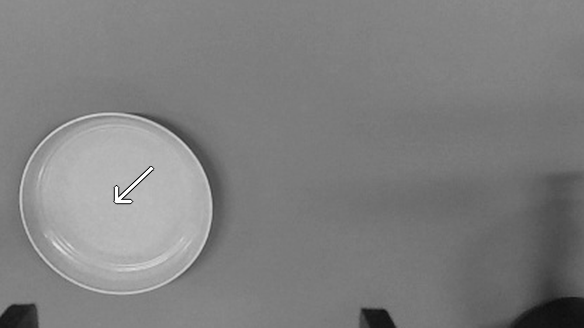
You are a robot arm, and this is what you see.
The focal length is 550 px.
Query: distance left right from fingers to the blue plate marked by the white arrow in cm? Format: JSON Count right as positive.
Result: {"right_cm": -11.7}
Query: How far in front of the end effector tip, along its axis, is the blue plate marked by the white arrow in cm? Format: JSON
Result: {"value_cm": 41.0}
